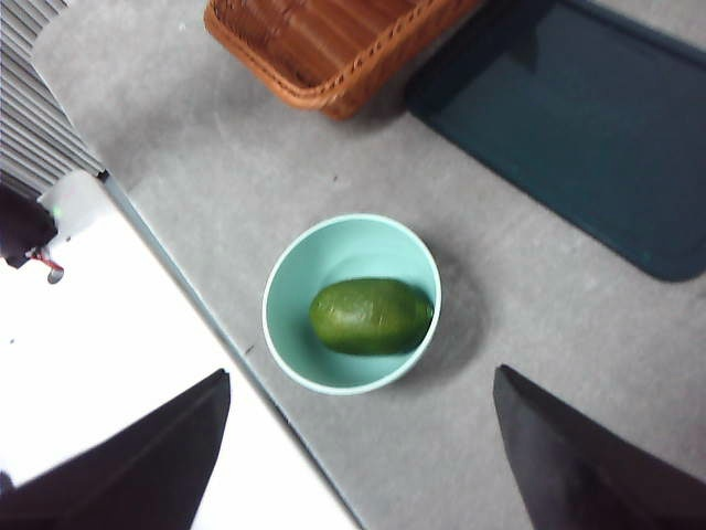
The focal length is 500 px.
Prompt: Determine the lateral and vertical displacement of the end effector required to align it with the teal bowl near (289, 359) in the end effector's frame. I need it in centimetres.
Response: 4.7 centimetres to the left, 10.2 centimetres down

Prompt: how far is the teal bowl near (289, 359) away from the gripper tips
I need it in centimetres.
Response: 20.6 centimetres

